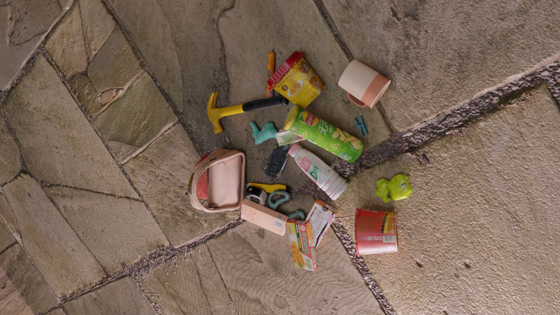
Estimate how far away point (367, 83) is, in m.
0.99
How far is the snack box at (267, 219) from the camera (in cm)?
130.9
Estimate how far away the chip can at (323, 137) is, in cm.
108.0
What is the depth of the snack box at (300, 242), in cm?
126.4
